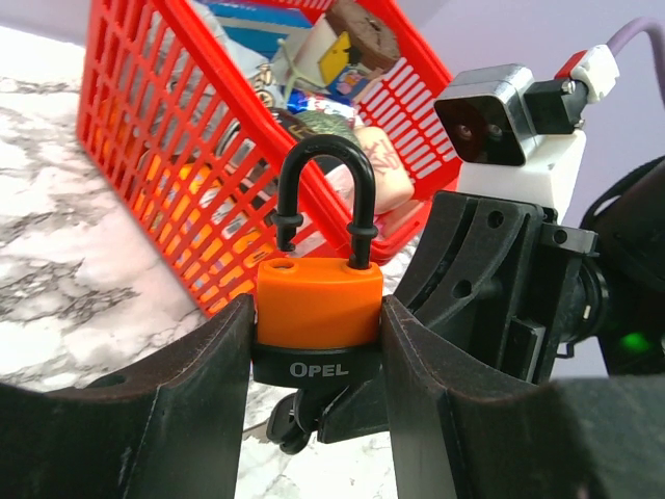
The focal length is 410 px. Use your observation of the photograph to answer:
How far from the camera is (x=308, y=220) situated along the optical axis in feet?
0.943

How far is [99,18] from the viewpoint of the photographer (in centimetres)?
31.2

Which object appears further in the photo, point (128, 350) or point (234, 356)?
point (128, 350)

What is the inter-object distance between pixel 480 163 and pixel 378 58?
0.376 metres

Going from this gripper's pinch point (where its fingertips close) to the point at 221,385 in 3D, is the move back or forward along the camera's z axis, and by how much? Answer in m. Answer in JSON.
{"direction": "back", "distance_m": 0.048}

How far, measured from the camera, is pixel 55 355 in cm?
32.4

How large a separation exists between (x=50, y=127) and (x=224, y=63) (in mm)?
284

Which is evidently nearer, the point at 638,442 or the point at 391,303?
the point at 638,442

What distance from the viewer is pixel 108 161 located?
395 mm

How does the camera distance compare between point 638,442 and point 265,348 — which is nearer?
point 638,442

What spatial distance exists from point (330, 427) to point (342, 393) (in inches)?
0.52

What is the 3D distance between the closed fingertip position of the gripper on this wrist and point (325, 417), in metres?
0.044

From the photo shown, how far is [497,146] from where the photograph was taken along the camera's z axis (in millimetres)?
191

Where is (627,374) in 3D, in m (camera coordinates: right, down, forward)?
(0.166, 0.068, 0.228)

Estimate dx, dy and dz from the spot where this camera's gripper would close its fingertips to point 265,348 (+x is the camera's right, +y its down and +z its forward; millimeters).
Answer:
(-16, 12, -17)

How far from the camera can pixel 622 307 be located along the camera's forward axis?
226 millimetres

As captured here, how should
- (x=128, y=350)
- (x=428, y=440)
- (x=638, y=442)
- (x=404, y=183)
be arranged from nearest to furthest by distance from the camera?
(x=638, y=442) < (x=428, y=440) < (x=128, y=350) < (x=404, y=183)

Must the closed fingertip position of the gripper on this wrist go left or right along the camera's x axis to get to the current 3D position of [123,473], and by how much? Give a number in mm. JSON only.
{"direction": "left", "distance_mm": 25}

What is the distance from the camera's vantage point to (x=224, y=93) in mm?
254

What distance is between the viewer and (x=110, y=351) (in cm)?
35.0

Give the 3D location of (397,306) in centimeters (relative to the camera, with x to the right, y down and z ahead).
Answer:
(2.0, 1.7, 13.2)

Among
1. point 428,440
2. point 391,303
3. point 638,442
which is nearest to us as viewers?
point 638,442

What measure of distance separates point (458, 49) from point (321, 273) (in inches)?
29.81

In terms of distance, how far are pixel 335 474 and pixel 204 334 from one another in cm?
39.5

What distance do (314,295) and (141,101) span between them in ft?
0.939

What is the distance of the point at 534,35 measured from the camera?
2.178ft

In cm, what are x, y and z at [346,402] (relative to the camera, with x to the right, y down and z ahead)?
(0.4, 5.7, 15.6)
